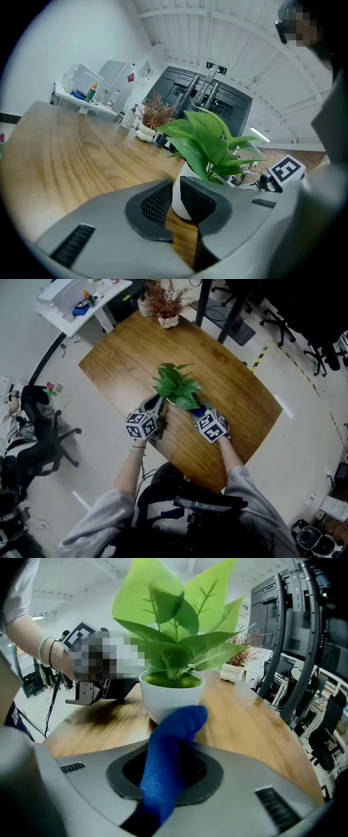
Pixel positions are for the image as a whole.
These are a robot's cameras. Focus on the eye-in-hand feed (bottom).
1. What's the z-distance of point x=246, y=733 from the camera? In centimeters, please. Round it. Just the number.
14
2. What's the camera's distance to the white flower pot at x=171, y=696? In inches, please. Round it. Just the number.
4
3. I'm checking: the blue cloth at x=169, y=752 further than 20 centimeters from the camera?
No
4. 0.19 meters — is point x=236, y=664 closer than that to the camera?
No
